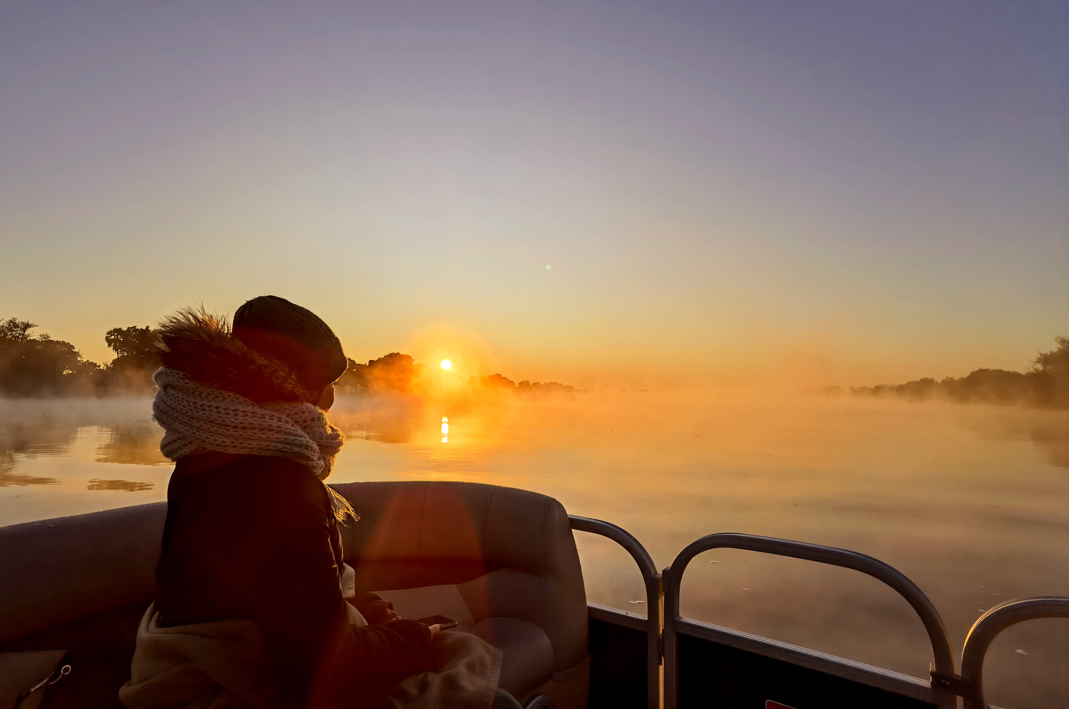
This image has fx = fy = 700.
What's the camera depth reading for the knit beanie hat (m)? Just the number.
1.30

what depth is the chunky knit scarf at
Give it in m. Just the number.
1.17

